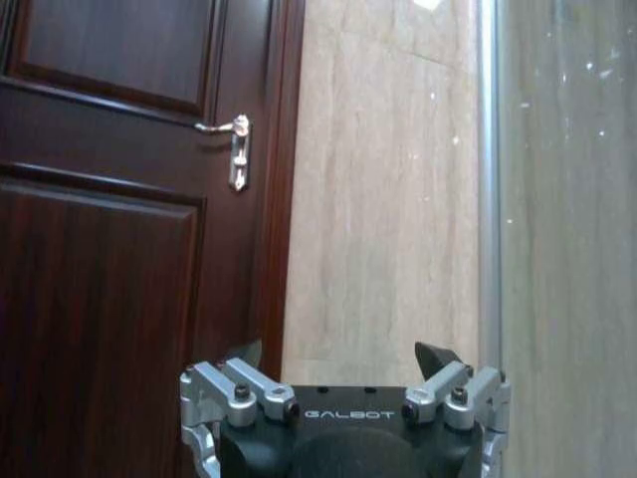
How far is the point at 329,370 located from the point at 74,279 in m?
0.566

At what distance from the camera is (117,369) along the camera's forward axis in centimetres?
69.0

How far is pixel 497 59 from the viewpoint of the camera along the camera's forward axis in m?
0.885

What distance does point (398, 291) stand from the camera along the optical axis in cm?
76.2

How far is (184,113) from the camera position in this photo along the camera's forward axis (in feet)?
2.552

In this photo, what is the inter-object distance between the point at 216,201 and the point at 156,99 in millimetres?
230

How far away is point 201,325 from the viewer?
0.738 m

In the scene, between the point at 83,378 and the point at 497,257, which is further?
the point at 497,257

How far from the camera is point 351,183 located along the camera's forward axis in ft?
2.509

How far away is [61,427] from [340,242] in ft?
2.126

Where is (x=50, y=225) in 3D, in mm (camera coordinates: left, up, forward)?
(578, 27, 681)

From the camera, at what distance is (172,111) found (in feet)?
2.530

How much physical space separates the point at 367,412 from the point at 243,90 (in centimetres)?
80.7

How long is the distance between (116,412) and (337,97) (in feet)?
2.375

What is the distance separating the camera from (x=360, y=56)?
2.670 ft

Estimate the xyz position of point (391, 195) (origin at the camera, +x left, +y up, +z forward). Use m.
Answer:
(-0.168, 0.086, 0.788)

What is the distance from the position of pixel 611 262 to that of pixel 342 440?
121.0cm

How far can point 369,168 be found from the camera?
2.564 ft

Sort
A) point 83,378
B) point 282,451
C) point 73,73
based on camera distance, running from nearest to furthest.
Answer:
point 282,451 → point 83,378 → point 73,73

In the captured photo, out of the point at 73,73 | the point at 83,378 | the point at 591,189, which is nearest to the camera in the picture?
the point at 83,378

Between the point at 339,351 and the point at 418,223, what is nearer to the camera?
the point at 339,351

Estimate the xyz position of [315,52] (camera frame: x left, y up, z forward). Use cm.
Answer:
(1.9, 34.6, 78.2)

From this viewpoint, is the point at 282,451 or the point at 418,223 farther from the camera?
the point at 418,223
